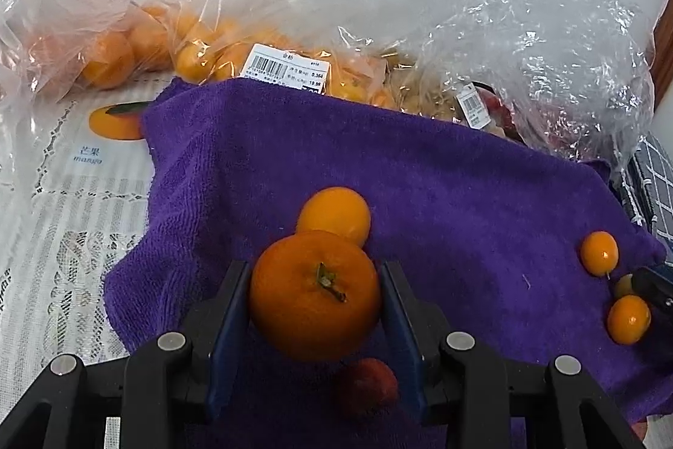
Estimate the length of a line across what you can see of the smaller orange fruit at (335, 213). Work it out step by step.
True span ≈ 3.0 cm
Edge pixels: (303, 206), (370, 221)
Span in the image = √((370 - 303)² + (221 - 206)²) = 69 px
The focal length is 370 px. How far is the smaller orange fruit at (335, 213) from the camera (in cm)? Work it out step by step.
Depth = focal length × true span / span in the image = 370 × 3.0 / 69 = 16.1 cm
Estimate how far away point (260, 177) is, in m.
0.19
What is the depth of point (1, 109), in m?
0.15
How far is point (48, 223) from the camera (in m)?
0.14
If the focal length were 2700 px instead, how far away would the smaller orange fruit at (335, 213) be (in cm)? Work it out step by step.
Depth = focal length × true span / span in the image = 2700 × 3.0 / 69 = 117.4 cm
